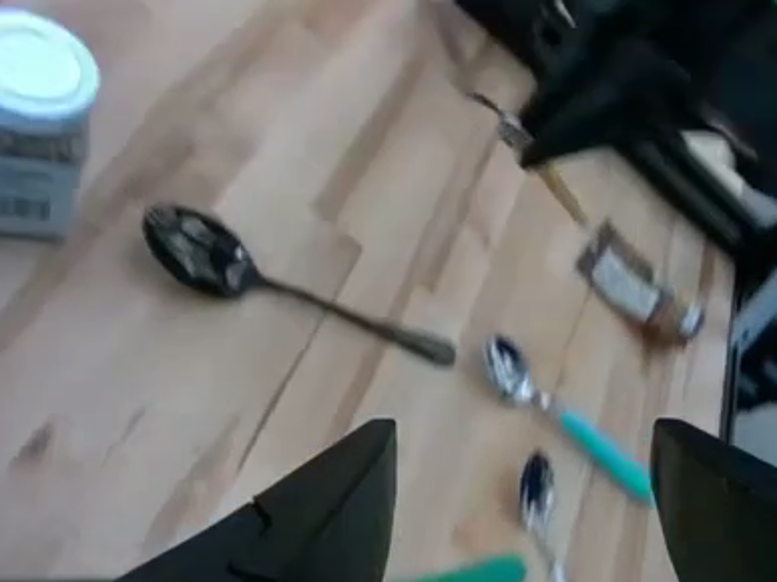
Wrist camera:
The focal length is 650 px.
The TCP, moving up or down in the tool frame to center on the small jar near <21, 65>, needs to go 0.066m up.
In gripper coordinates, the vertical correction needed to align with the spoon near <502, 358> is 0.115m down.
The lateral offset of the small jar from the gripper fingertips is 0.172m left.
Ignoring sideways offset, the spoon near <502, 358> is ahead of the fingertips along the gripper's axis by 0.317m.
